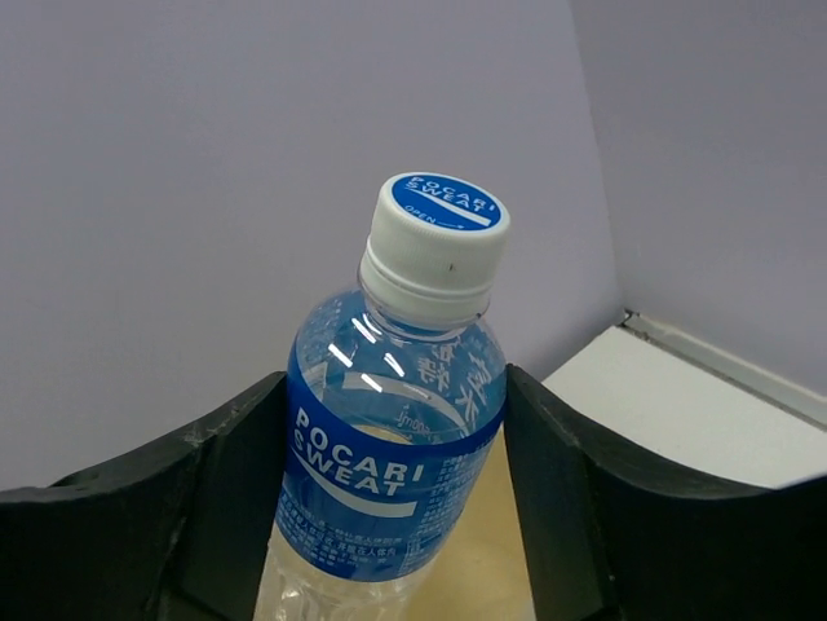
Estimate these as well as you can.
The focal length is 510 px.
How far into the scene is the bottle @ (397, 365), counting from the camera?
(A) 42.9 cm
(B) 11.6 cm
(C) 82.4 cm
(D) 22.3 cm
B
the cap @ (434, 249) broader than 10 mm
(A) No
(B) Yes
B
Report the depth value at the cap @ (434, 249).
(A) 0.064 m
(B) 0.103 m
B
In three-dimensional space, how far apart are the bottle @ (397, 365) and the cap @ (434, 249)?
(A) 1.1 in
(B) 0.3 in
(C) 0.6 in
A
